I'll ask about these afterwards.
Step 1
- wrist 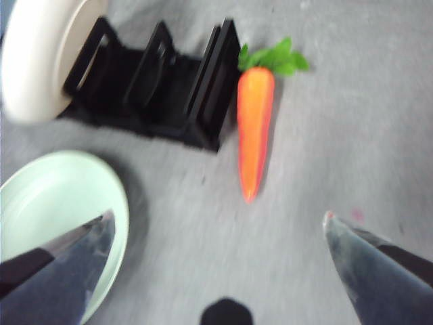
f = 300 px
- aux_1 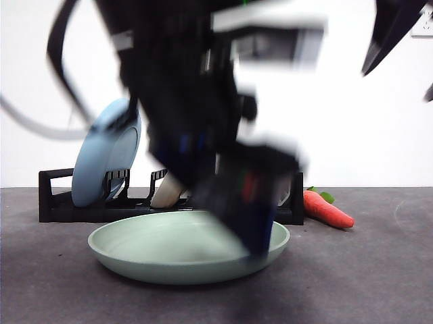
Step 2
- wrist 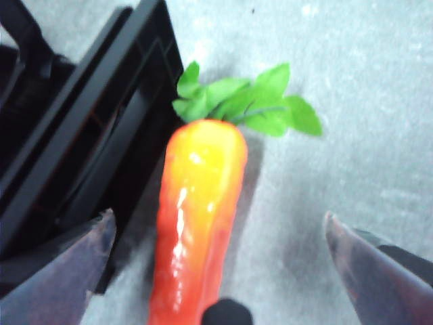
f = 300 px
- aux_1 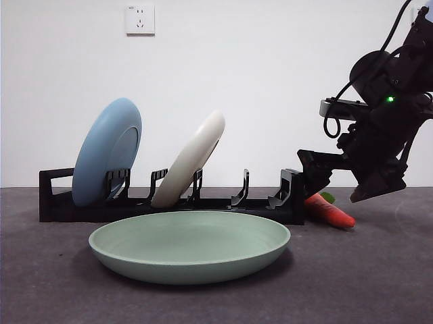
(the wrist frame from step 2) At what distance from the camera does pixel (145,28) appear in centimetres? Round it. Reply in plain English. About 12 centimeters.
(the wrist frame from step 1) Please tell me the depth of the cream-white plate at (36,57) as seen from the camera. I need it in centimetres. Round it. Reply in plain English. It's 27 centimeters away.
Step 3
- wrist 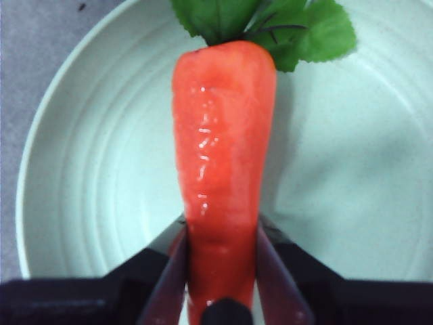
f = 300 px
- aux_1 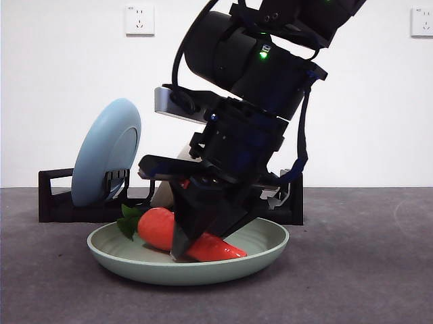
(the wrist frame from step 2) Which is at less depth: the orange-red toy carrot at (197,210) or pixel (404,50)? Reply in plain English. the orange-red toy carrot at (197,210)
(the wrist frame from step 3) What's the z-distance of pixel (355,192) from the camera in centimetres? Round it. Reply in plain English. Pixel (355,192) sits about 13 centimeters away.
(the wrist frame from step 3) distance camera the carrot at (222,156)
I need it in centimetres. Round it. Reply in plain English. Somewhere near 10 centimeters.
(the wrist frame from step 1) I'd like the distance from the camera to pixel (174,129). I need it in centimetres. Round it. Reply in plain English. 34 centimeters.
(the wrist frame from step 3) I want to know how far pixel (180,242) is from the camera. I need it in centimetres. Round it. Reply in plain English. 11 centimeters.
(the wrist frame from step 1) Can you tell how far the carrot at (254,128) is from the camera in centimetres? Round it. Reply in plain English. I'd say 32 centimeters.
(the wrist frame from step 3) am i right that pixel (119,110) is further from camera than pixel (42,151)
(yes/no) yes
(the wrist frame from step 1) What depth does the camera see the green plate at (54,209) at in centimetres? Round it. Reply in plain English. Around 37 centimeters.
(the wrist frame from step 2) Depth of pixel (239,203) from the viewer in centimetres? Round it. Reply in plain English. 17 centimeters from the camera.
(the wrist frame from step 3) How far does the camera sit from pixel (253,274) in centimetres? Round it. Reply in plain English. Roughly 12 centimeters from the viewpoint.
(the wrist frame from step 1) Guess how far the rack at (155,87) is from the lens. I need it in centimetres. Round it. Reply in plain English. Around 36 centimeters.
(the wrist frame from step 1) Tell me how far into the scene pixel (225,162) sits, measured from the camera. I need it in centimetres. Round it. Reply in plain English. It's about 34 centimeters away.
